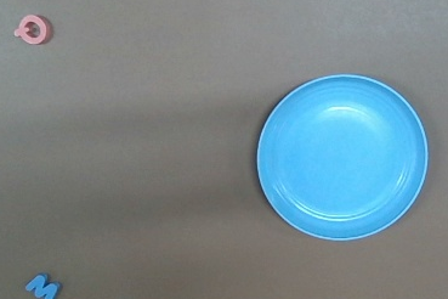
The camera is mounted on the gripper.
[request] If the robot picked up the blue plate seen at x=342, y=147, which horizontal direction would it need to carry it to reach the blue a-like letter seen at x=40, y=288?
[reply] left
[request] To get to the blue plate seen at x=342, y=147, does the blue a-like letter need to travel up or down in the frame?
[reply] up
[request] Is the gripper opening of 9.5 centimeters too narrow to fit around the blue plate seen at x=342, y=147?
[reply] yes
